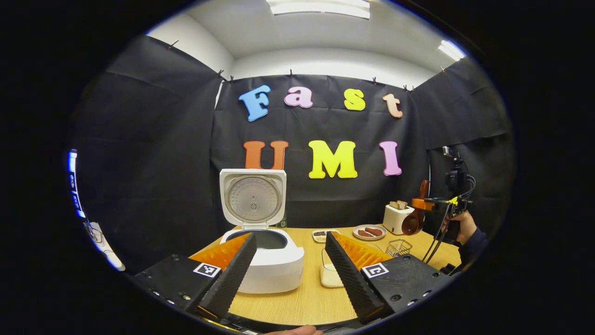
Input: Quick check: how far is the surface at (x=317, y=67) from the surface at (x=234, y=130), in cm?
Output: About 102.8cm.
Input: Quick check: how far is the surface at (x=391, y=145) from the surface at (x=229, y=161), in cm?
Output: About 121.8cm.
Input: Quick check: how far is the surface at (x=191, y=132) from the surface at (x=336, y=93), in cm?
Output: About 115.1cm.
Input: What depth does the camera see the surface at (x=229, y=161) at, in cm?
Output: 101.3cm or so.
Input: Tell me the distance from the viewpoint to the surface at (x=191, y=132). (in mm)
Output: Around 793mm.
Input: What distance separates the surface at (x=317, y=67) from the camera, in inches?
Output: About 43.0in from the camera.
